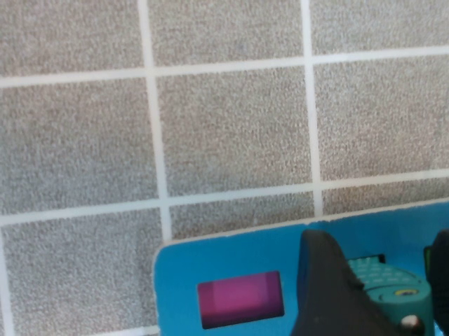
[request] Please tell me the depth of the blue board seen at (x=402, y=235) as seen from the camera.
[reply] About 13.5 cm.
